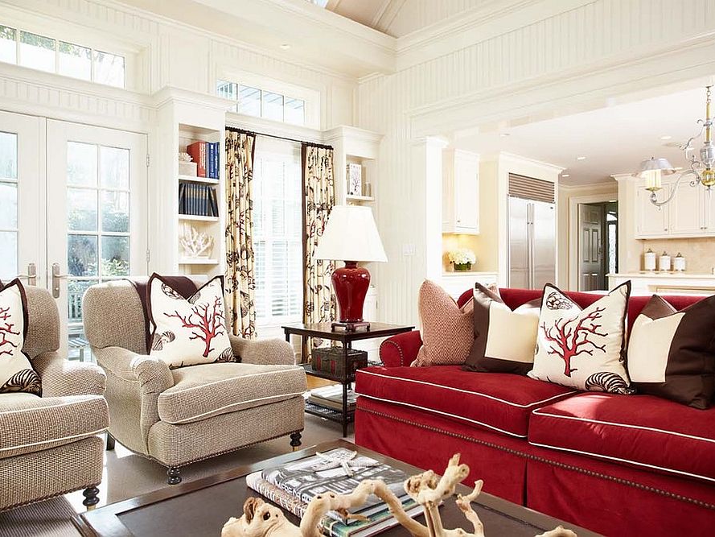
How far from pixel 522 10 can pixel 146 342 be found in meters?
3.70

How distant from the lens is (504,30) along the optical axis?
182 inches

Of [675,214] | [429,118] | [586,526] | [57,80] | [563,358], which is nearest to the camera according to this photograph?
[586,526]

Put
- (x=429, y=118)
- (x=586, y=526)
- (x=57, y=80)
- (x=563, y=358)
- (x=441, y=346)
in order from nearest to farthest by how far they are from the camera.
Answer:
(x=586, y=526), (x=563, y=358), (x=441, y=346), (x=57, y=80), (x=429, y=118)

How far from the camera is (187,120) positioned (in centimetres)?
442

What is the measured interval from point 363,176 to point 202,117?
1984mm

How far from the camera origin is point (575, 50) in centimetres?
419

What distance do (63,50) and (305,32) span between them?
1.91 meters

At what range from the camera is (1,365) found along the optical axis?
8.16ft

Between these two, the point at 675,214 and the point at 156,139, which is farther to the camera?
the point at 675,214

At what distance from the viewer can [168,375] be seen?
2.67 meters

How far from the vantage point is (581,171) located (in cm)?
892

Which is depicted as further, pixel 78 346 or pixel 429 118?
pixel 429 118

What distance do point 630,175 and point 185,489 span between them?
349 inches

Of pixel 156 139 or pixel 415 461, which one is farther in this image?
pixel 156 139

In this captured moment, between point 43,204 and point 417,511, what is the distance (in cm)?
366

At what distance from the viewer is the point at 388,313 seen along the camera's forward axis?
19.1 feet

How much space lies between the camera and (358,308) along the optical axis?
3834 millimetres

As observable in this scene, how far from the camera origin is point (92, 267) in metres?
4.27

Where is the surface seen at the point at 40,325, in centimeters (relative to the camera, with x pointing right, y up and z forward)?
(-157, -28, 284)

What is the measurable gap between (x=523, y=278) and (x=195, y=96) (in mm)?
5309

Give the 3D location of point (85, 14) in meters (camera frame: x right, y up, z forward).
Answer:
(-1.97, 1.84, 4.18)

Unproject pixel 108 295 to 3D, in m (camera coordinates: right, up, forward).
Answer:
(-1.36, -0.15, 3.15)
